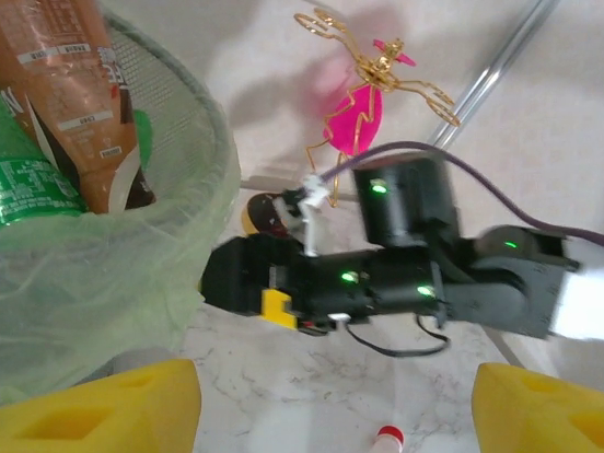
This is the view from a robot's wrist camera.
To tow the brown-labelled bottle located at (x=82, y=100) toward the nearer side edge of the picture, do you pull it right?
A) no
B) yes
A
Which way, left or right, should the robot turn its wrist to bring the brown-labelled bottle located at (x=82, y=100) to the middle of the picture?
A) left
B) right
A
